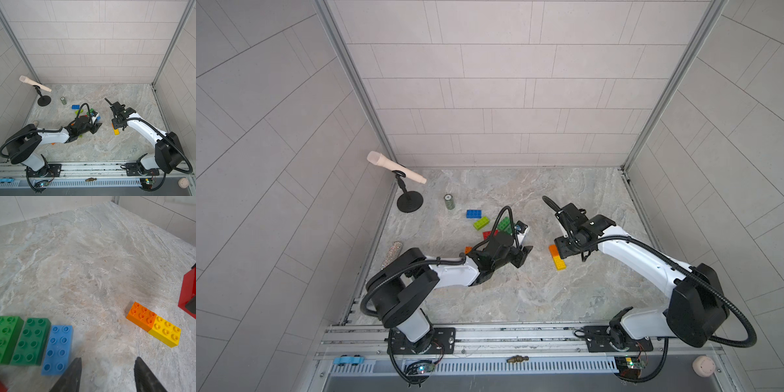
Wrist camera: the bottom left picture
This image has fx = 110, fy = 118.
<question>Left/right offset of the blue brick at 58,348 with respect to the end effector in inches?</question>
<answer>left 2.7</answer>
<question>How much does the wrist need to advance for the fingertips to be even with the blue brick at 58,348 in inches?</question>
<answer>1.8</answer>
